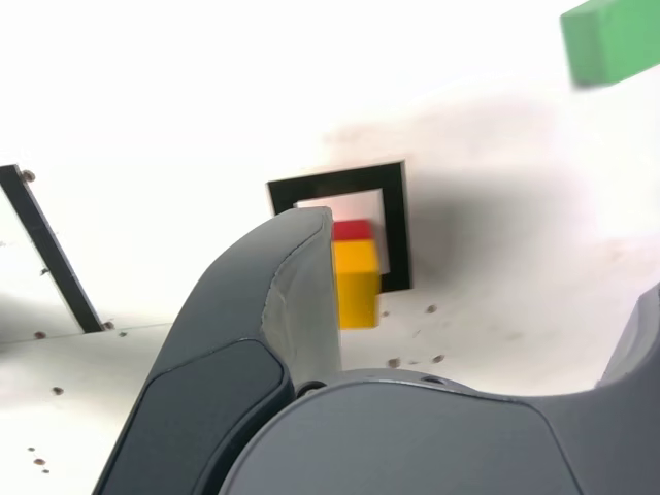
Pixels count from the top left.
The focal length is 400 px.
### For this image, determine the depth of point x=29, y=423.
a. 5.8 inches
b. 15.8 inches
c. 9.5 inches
b

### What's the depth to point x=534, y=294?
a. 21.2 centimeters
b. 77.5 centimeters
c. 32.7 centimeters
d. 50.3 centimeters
c

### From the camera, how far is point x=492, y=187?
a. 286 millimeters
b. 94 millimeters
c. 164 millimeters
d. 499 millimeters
a

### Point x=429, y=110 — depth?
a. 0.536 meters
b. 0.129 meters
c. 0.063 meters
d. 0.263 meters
d

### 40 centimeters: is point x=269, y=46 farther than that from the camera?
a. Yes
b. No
b

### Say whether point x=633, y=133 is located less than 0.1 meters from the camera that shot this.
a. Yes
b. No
b

